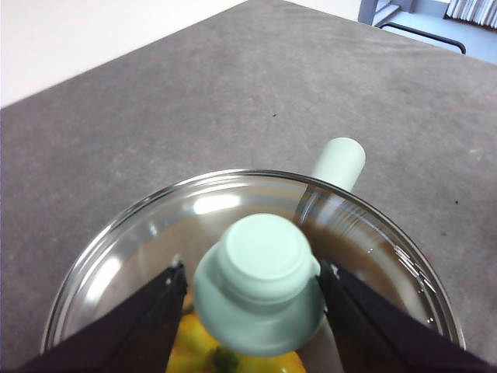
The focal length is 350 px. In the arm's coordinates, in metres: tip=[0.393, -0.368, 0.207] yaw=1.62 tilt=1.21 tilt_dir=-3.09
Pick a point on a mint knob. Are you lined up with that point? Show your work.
Mint knob: at (260, 272)
Where the gripper would land if lowered vertically: (257, 271)
Gap right in the picture ≈ 0.001 m
Gap up in the picture ≈ -0.010 m
Picture right, in the arm's axes = (cos(yaw), sin(yaw)) = (cos(1.62), sin(1.62)) = (-0.049, 0.999)
Picture up, in the arm's axes = (-sin(yaw), cos(yaw)) = (-0.999, -0.049)
Move = gap right × picture right + gap up × picture up = 0.001 × (-0.049, 0.999) + (-0.010) × (-0.999, -0.049) = (0.010, 0.001) m
Target = tip + move = (0.393, -0.368) + (0.010, 0.001) = (0.403, -0.367) m
Length of the move = √(0.010² + 0.001²) = 0.010 m
Lined up (within 0.02 m)? 0.010 < 0.02, so yes
